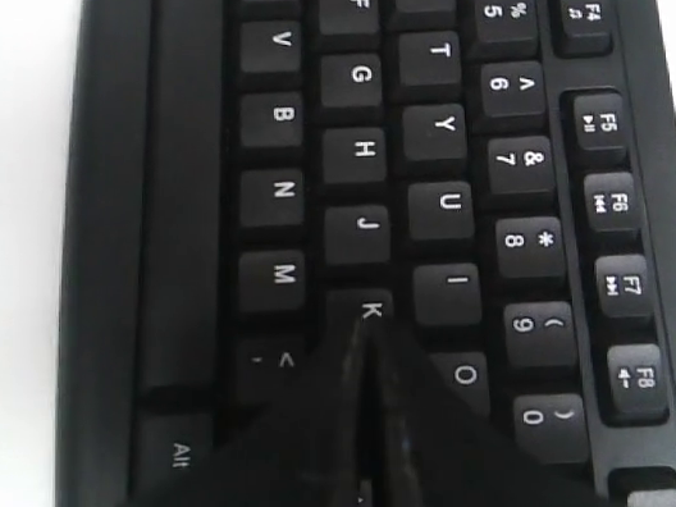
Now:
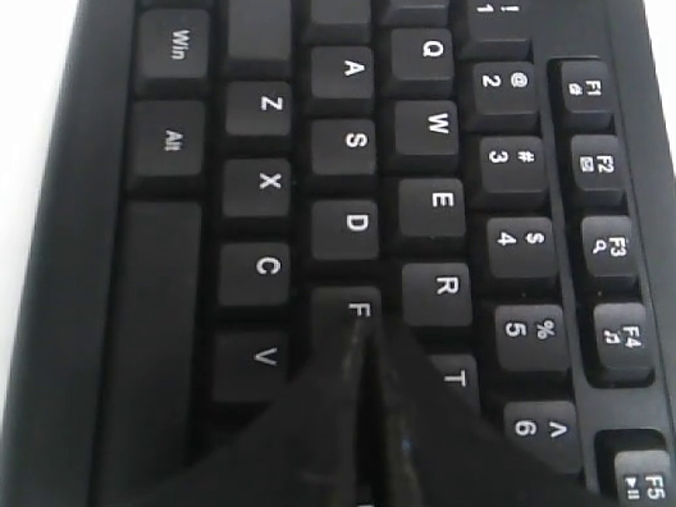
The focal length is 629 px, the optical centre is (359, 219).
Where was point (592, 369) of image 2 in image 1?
[557, 41]
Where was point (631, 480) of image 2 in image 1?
[588, 118]
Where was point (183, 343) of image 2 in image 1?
[212, 30]
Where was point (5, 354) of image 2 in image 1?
[68, 70]
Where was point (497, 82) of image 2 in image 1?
out of view
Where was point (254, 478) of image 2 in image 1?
on the gripper
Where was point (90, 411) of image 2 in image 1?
[141, 86]
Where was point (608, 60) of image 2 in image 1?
out of view
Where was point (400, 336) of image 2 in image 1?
on the gripper
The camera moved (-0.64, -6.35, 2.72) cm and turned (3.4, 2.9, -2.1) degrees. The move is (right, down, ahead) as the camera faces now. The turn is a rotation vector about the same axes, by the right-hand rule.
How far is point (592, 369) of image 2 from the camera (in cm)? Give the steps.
Match in image 1: (557, 41)
Lens distortion: small
Without the rotation = (557, 41) rotated by (-3.4, -2.9, 2.1) degrees = (525, 90)
Parallax in y = 90 - 369 = -279 px
Pixels from centre = 90 - 219 = -129 px
Depth = (focal length * move down - pixels from centre * move ahead) / parallax = (629 * (-6.35) - (-129) * 2.72) / (-279) = (-3994.15 - (-350.88)) / (-279) = -3643.27 / (-279) = 13.1 cm
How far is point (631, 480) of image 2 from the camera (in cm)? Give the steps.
Match in image 1: (588, 118)
Lens distortion: small
Without the rotation = (588, 118) rotated by (-3.4, -2.9, 2.1) degrees = (554, 165)
Parallax in y = 165 - 480 = -315 px
Pixels from centre = 165 - 219 = -54 px
Depth = (focal length * move down - pixels from centre * move ahead) / parallax = (629 * (-6.35) - (-54) * 2.72) / (-315) = (-3994.15 - (-146.88)) / (-315) = -3847.27 / (-315) = 12.2 cm
